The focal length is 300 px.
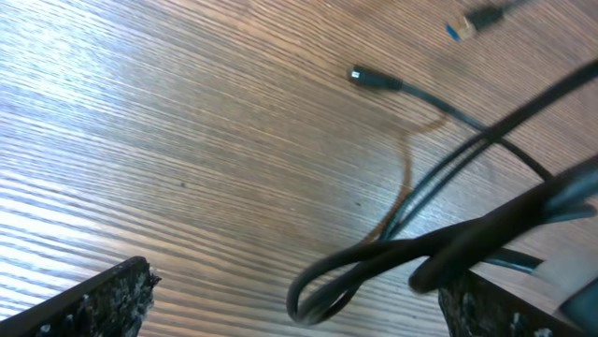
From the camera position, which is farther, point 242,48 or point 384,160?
point 384,160

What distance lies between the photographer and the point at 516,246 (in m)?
0.28

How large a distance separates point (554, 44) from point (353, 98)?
19.8cm

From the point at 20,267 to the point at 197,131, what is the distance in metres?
0.13

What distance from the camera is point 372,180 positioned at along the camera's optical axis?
0.23 meters

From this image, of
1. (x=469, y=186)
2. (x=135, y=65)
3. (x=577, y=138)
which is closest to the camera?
(x=135, y=65)

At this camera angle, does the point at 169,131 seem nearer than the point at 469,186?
Yes

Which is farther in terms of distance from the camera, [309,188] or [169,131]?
[309,188]

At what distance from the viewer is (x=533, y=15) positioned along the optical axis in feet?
0.82

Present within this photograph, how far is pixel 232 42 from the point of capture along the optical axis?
7.49 inches

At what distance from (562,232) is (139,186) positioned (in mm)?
378

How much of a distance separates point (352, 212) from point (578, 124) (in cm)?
24.1

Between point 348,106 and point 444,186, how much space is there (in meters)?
0.11

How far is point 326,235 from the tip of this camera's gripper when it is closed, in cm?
13.3

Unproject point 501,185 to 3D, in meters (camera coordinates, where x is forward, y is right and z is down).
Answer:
(0.266, 0.178, 0.015)

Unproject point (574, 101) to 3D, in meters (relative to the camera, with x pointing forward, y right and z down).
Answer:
(0.276, 0.253, -0.062)

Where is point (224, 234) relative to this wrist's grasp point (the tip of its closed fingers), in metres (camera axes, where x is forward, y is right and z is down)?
(0.109, -0.050, 0.010)

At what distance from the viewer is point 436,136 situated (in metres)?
0.24

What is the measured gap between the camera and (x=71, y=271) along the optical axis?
0.18 metres

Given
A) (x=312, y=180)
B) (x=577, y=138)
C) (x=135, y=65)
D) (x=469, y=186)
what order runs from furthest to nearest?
1. (x=577, y=138)
2. (x=469, y=186)
3. (x=312, y=180)
4. (x=135, y=65)

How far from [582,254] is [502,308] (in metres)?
0.34

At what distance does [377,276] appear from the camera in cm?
24.2

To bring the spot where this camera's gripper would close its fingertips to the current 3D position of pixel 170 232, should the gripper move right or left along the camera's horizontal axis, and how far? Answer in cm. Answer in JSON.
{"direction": "left", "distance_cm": 8.2}

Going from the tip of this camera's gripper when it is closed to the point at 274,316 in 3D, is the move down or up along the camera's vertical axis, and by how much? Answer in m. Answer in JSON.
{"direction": "down", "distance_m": 0.075}

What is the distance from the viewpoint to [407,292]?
9.96 inches

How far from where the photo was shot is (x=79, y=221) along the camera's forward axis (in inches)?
7.09

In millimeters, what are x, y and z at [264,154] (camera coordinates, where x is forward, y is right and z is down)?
(205, -23, -10)
